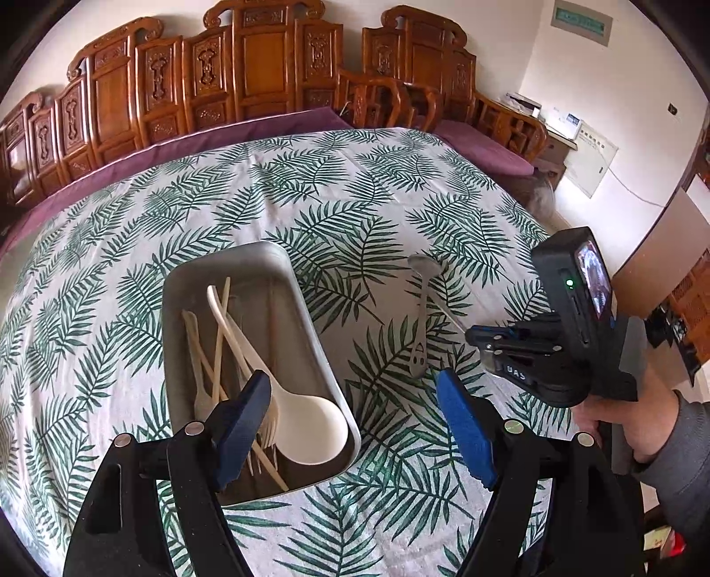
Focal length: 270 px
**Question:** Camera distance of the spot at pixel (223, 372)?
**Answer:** 0.214 meters

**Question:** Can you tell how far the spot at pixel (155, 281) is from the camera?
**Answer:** 0.262 meters

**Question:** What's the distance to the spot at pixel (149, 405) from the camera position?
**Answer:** 0.186 meters

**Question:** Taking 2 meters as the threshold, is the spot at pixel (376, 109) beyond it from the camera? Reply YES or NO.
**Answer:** NO

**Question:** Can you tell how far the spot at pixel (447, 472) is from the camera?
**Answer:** 0.188 meters

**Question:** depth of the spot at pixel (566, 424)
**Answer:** 0.215 meters

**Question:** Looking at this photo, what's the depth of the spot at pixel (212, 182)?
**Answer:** 0.393 meters

